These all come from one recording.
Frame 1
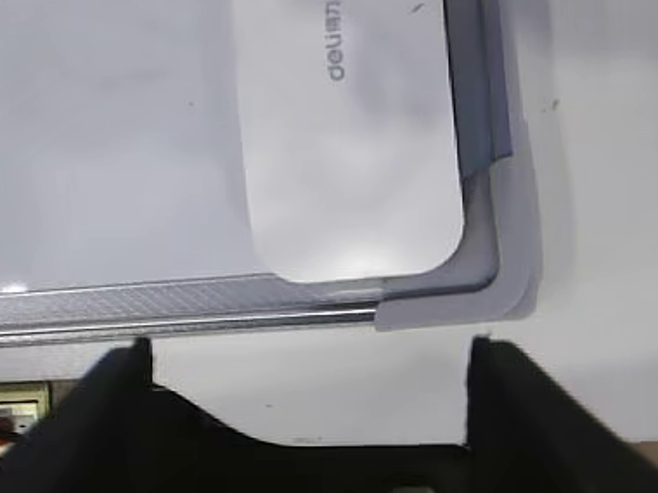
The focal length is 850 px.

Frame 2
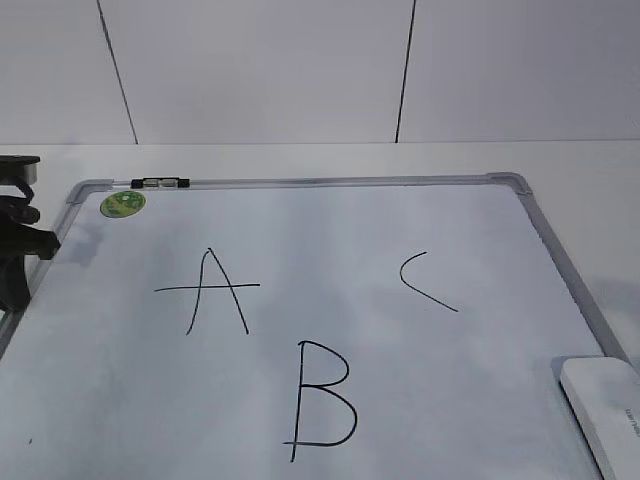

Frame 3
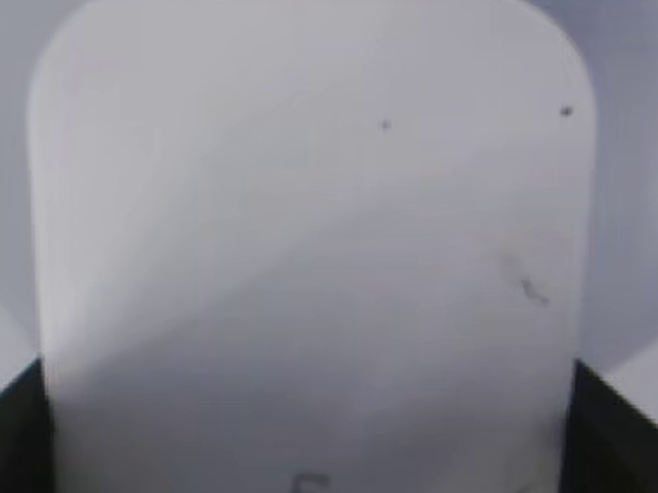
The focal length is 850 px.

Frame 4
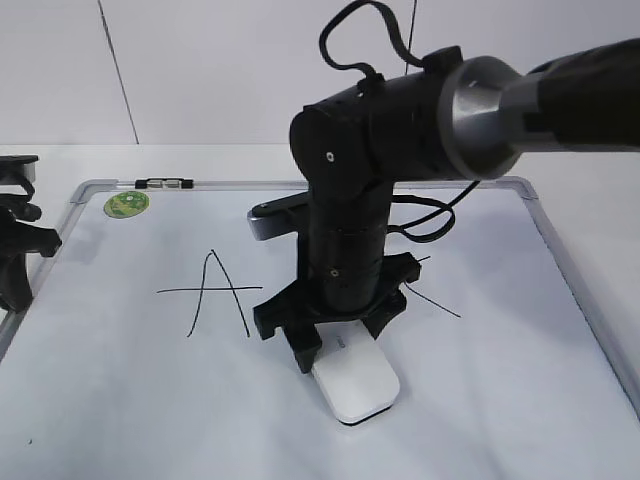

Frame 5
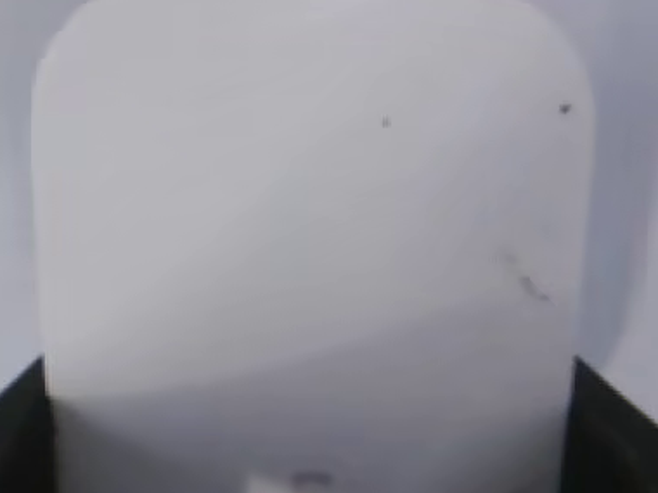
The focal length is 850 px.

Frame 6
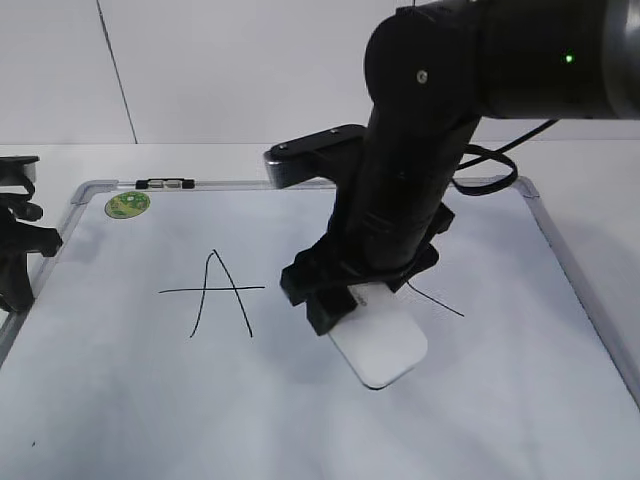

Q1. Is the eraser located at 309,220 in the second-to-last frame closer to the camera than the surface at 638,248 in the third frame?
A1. Yes.

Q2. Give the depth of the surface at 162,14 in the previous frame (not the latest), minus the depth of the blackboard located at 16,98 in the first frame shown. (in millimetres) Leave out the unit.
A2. -213

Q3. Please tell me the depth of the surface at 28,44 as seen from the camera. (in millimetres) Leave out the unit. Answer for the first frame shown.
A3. 305

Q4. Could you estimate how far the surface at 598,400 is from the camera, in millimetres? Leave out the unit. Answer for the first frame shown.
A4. 267

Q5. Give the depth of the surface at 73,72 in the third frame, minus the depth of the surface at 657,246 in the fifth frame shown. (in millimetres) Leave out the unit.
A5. -102

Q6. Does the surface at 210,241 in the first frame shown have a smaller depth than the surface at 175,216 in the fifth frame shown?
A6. No.

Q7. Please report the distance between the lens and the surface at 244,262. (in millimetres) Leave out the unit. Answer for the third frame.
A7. 96

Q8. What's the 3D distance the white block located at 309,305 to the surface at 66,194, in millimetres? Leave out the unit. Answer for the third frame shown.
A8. 30

